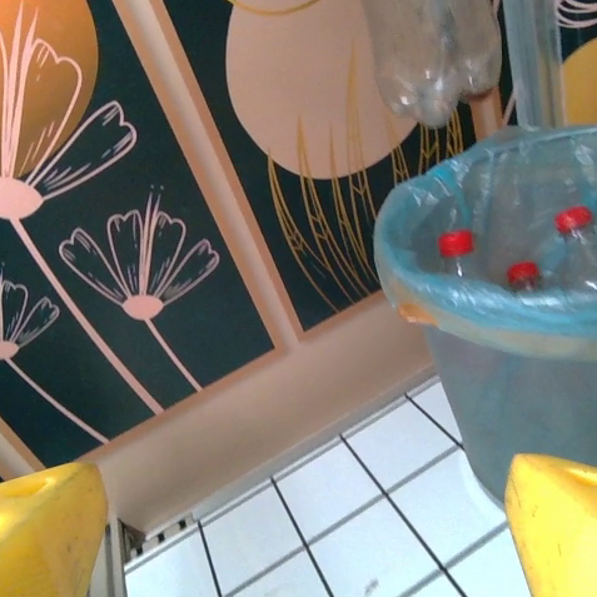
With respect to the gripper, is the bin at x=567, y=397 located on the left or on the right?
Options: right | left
right

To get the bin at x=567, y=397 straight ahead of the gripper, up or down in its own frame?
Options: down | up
down

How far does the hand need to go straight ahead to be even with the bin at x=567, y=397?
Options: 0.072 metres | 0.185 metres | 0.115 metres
0.185 metres

